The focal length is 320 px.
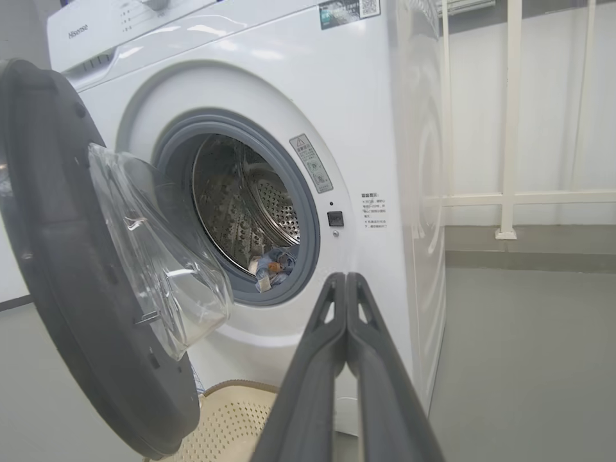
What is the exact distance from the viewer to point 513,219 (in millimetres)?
1252

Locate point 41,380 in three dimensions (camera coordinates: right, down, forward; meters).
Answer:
(-0.862, 0.484, 1.017)

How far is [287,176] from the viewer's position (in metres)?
0.455

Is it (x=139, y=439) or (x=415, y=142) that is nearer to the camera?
(x=139, y=439)

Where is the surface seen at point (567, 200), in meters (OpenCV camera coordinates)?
(0.931, -0.114, 1.047)

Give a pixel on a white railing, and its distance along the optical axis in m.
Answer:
[567,195], 1.043 m

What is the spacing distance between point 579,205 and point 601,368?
75.8 centimetres

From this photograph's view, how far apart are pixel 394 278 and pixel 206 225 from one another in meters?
0.448

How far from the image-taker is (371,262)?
423mm

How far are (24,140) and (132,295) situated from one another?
0.137 metres

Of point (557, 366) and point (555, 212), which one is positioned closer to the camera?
point (557, 366)

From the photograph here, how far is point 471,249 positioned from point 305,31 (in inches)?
40.63

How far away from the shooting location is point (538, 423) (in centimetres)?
53.7

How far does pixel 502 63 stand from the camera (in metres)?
1.073

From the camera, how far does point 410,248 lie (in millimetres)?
429

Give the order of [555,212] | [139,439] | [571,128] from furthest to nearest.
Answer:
[555,212] → [571,128] → [139,439]

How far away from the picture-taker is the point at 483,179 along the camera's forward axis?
120.6 centimetres

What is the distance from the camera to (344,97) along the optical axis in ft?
1.203
